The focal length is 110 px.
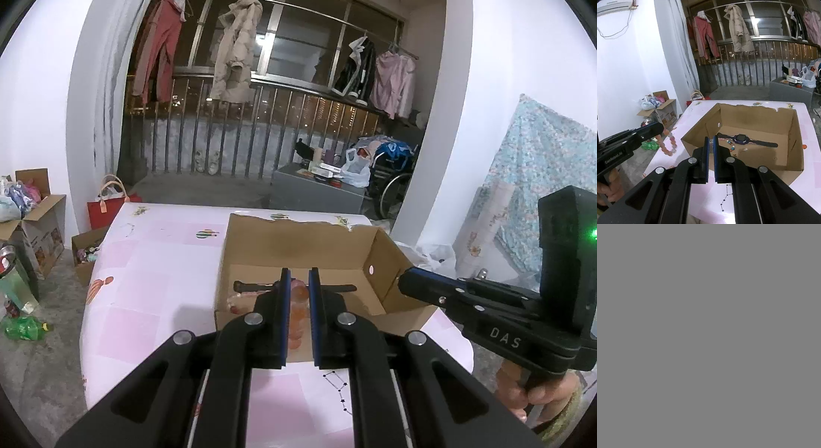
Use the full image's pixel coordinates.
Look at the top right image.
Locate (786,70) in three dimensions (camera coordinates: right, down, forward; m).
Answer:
(1.155, -0.630, 1.199)

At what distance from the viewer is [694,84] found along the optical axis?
1515 mm

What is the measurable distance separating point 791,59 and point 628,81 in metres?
2.898

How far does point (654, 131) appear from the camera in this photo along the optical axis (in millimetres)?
146

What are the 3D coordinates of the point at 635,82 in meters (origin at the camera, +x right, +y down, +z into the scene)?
(-1.089, -0.449, 1.269)

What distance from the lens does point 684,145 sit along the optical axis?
0.926ft

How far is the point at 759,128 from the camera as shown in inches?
14.56

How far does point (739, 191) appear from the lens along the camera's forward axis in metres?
0.049

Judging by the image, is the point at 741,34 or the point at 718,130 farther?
the point at 741,34

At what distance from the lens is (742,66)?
6.778 ft

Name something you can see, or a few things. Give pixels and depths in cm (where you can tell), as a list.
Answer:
- small charm bracelet (732,147)
- open cardboard box (796,138): 20.6 cm
- dark purple watch (741,138): 35.4 cm
- pink patterned table (813,180)
- thin silvery chain (711,146)

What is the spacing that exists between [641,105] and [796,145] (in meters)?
1.586

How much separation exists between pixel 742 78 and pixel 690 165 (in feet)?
7.894

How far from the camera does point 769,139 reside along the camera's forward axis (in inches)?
12.95

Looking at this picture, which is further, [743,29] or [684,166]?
[743,29]

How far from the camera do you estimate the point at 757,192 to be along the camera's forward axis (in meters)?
0.055

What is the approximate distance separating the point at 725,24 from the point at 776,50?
1.239m

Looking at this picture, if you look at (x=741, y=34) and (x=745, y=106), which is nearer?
(x=745, y=106)
